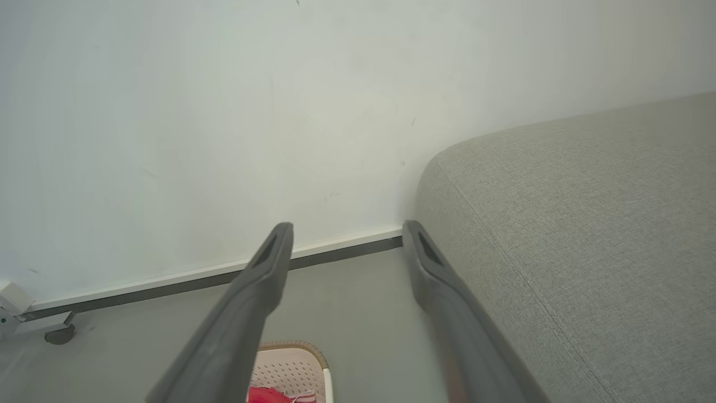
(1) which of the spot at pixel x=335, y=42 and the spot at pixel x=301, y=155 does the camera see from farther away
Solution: The spot at pixel x=301, y=155.
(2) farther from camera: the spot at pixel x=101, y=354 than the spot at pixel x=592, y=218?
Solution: Yes.
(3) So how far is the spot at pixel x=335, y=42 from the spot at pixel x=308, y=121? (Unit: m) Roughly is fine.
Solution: Roughly 0.15 m.
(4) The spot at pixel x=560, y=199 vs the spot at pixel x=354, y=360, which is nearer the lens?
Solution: The spot at pixel x=560, y=199.
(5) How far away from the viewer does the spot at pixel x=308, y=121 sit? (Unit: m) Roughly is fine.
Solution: Roughly 0.56 m.
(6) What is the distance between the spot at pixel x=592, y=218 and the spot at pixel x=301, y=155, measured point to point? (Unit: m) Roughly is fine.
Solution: Roughly 0.50 m.
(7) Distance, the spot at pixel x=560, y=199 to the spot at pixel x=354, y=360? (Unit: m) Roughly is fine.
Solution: Roughly 0.45 m.
